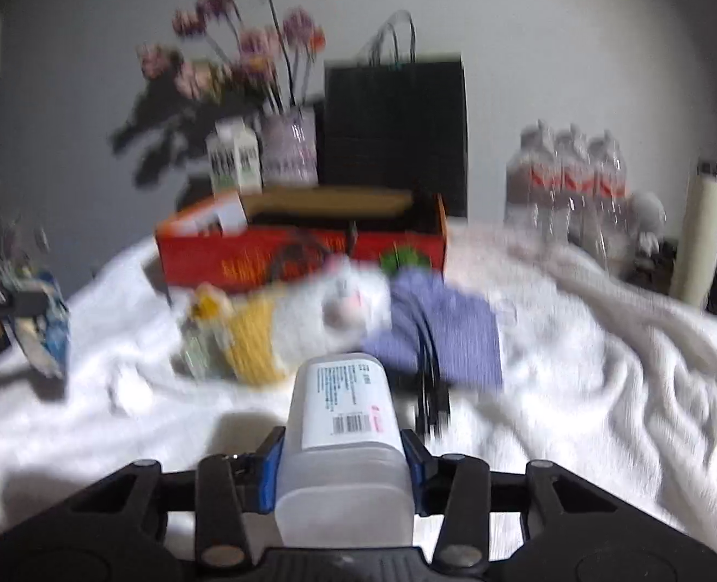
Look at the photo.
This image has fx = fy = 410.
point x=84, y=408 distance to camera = 10.6 inches
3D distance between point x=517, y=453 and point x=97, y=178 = 53.1 inches
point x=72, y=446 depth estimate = 9.1 inches
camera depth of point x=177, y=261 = 17.1 inches
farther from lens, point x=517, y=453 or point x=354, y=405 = point x=517, y=453
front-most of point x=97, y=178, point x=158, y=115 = point x=158, y=115
